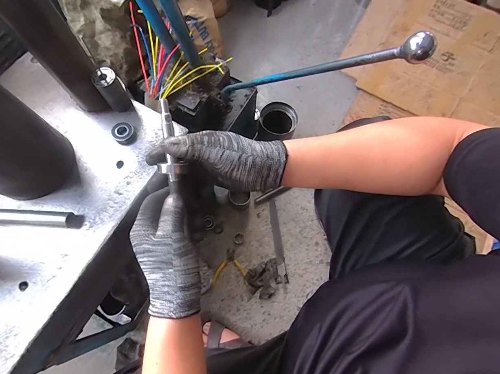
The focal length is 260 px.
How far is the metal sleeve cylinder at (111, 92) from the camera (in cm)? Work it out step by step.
Opposite edges: (97, 68), (127, 111)
Actual size ≈ 9.1 cm
Size in pixels = √((127 − 97)² + (111 − 68)²) = 52 px
Depth = focal length × actual size ÷ size in pixels = 260 × 9.1 ÷ 52 = 45.5 cm
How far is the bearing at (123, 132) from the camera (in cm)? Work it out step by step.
Opposite edges: (111, 133), (136, 133)
Actual size ≈ 4.6 cm
Size in pixels = 136 − 111 = 25 px
Depth = focal length × actual size ÷ size in pixels = 260 × 4.6 ÷ 25 = 47.8 cm
